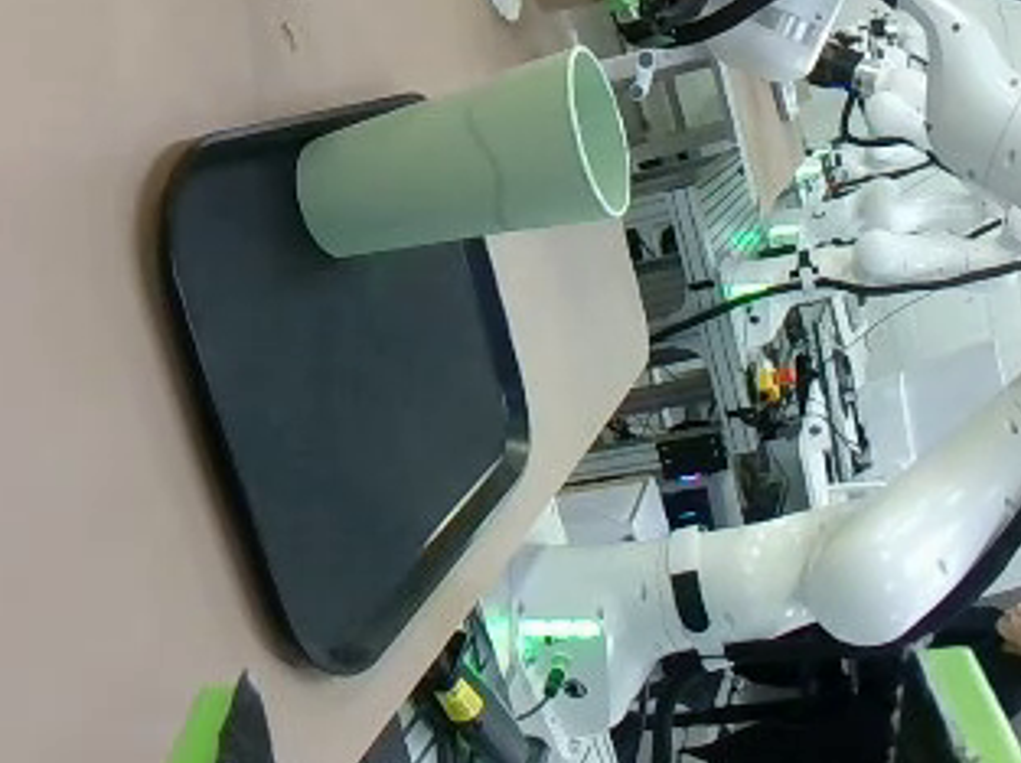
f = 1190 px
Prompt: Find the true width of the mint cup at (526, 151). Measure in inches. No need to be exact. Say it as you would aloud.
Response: three inches

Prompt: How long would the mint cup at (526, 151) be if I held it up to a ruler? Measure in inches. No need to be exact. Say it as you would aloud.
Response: seven inches

